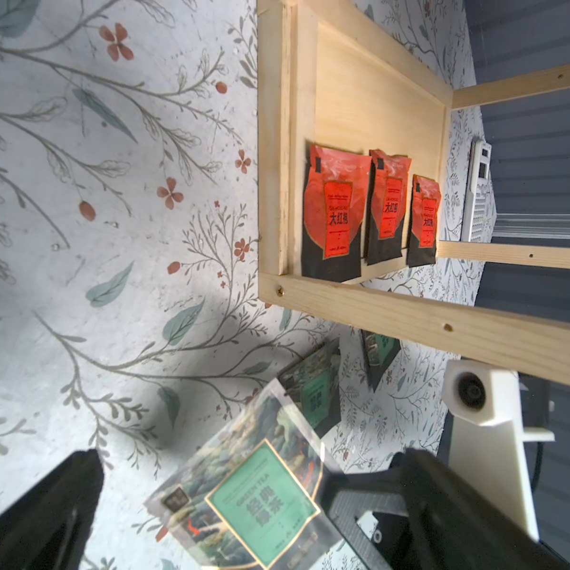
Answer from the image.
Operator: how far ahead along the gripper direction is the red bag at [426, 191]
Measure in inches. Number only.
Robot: 11.4
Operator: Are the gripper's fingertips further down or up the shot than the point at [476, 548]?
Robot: up
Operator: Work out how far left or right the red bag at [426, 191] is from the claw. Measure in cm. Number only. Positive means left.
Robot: -19.4
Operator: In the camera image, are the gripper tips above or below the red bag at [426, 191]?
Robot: below
